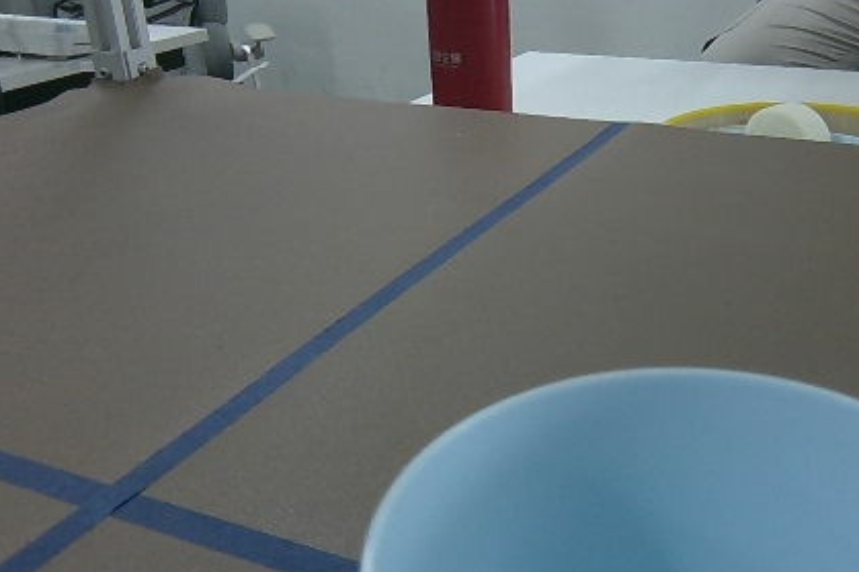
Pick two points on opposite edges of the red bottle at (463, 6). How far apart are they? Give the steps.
Physical size ≈ 6.4 cm
Opposite edges: (426, 8), (510, 5)
Apparent size = √((510 − 426)² + (8 − 5)²) = 84 px
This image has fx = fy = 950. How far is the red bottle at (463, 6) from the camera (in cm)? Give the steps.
Distance from the camera = focal length × physical size ÷ apparent size = 950 × 6.4 ÷ 84 = 72.4 cm
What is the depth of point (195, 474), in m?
0.268
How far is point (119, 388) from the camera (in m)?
0.314
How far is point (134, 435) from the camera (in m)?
0.288
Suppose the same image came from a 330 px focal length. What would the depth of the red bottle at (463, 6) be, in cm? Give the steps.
Distance from the camera = focal length × physical size ÷ apparent size = 330 × 6.4 ÷ 84 = 25.1 cm
